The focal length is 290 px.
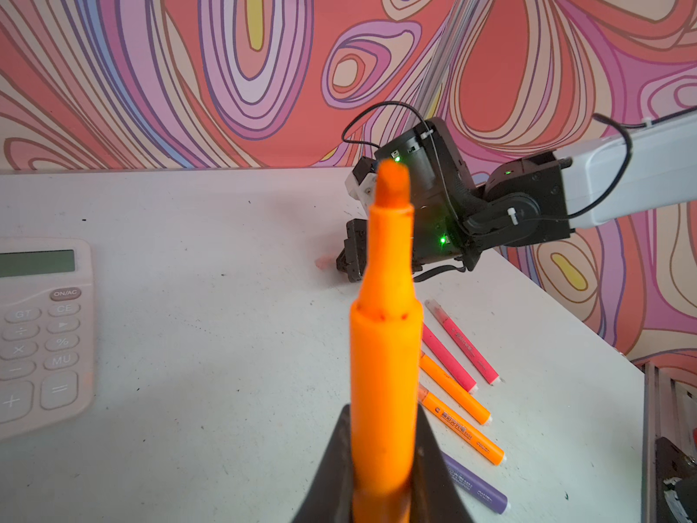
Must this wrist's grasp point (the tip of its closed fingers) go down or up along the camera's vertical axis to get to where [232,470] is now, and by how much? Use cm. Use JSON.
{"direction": "down", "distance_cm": 9.9}

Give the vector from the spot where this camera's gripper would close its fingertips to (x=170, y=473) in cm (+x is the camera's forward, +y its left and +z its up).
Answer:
(13.2, 13.5, -9.2)

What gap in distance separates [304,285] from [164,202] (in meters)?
0.220

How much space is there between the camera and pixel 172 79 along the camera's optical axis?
44.8 centimetres

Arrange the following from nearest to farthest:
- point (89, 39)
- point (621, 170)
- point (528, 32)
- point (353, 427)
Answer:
1. point (353, 427)
2. point (621, 170)
3. point (89, 39)
4. point (528, 32)

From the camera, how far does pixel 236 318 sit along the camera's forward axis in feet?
1.079

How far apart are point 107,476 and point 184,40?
1.559 ft

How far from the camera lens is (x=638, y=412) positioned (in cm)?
41.2

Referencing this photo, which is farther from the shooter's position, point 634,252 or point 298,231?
point 634,252

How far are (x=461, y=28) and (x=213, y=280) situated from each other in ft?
2.468

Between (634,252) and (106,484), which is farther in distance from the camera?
(634,252)

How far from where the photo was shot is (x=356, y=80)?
2.055ft

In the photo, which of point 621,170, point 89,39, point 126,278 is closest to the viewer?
point 621,170

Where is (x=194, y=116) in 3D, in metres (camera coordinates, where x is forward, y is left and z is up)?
(0.492, 0.240, 0.217)

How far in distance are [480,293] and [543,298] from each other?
173 millimetres

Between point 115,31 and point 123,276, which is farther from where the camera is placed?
point 115,31

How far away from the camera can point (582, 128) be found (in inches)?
20.96

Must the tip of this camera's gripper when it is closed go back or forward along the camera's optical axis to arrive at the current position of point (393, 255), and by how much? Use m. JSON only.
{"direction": "back", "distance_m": 0.040}

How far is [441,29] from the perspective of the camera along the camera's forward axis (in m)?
0.674

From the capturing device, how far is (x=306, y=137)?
63.8 cm

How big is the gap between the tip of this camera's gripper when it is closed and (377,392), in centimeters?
4.2

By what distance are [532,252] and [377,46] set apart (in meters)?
0.550

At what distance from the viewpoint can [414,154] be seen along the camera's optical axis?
26.1 cm

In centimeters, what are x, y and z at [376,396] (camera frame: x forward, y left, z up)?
(6.0, -0.6, -2.6)

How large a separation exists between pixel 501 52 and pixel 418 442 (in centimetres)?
79.3

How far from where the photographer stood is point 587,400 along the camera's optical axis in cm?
39.9

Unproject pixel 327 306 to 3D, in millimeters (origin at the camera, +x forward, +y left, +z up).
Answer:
(379, 23, -53)
